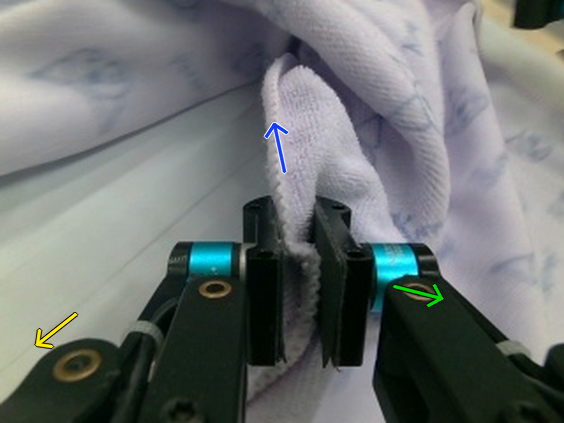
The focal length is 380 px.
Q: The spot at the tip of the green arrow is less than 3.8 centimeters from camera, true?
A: nope
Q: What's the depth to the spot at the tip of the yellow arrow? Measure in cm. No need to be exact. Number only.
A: 10
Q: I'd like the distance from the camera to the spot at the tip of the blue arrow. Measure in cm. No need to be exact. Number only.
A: 10
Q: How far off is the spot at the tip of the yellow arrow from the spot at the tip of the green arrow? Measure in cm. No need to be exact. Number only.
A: 10
